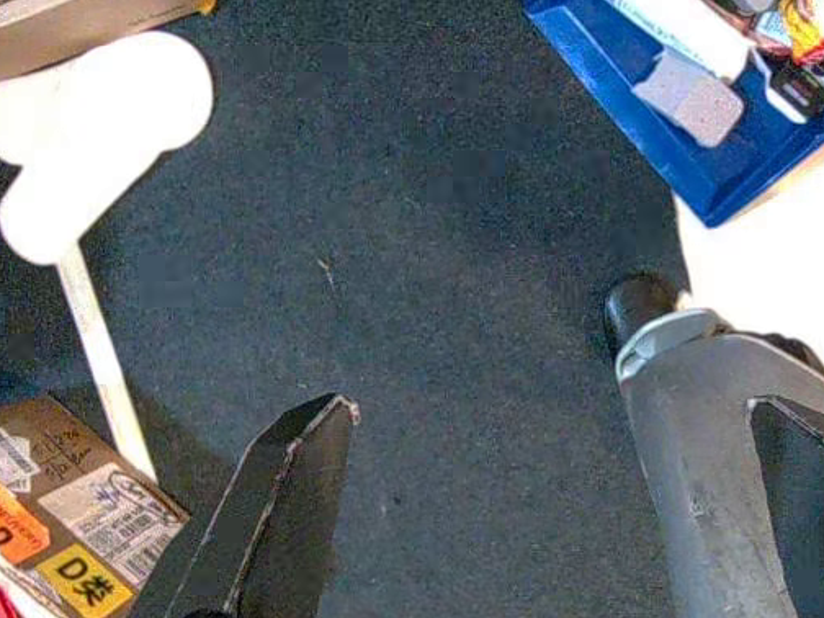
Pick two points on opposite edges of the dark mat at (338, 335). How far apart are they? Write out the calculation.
Real size ≈ 51.6 cm
Edges: (117, 340), (597, 330)
Size in pixels = √((597 − 117)² + (340 − 330)²) = 480 px
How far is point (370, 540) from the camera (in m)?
0.715
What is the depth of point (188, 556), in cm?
7.1
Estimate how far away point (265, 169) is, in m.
0.656
